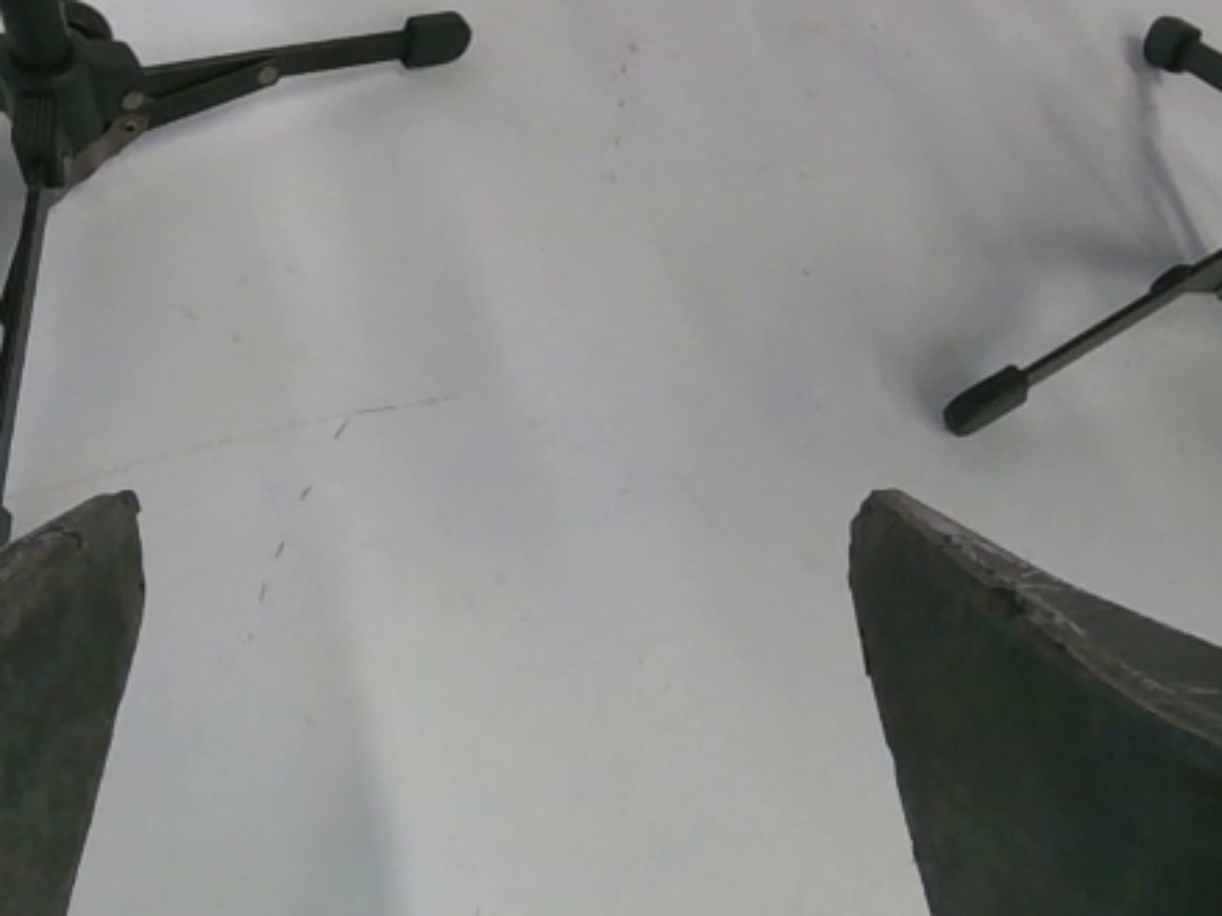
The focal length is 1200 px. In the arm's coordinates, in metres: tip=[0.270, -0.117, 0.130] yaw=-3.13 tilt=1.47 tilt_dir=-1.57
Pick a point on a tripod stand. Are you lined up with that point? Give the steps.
Tripod stand: pixel (54, 68)
Where the gripper would land, going straight down: (432, 798)
Offset right in the picture: about -0.100 m
Offset up in the picture: about 0.156 m
Picture right, in the arm's axes = (cos(yaw), sin(yaw)) = (cos(-3.13), sin(-3.13)) = (-1.000, -0.012)
Picture up, in the arm's axes = (-sin(yaw), cos(yaw)) = (0.012, -1.000)
Move = offset right * picture right + offset up * picture up = -0.100 * (-1.000, -0.012) + 0.156 * (0.012, -1.000) = (0.102, -0.155) m
Target = tip + move = (0.270, -0.117) + (0.102, -0.155) = (0.372, -0.272) m
Length of the move = sqrt(0.102^2 + (-0.155)^2) = 0.186 m
Lined up (within 0.02 m)? 0.186 >= 0.02, so no
